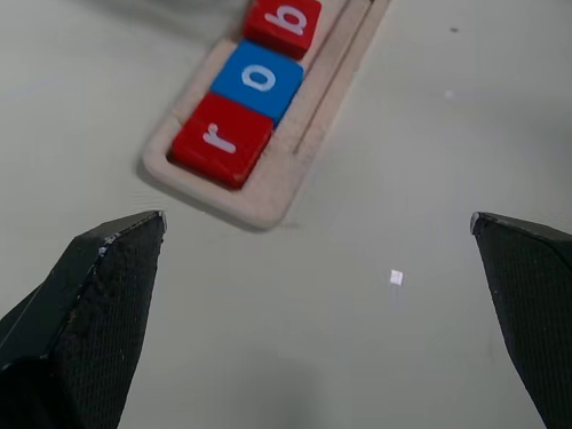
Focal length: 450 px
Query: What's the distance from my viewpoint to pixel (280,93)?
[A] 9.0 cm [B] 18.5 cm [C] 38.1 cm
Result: B
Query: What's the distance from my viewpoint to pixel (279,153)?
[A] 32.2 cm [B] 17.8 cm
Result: B
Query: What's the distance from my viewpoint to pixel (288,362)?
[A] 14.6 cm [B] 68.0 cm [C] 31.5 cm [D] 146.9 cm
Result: A
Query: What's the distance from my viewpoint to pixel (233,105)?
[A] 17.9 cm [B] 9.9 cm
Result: A
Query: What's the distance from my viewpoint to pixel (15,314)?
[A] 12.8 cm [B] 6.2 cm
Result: B
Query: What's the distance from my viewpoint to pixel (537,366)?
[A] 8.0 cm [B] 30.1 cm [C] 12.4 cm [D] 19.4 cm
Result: A
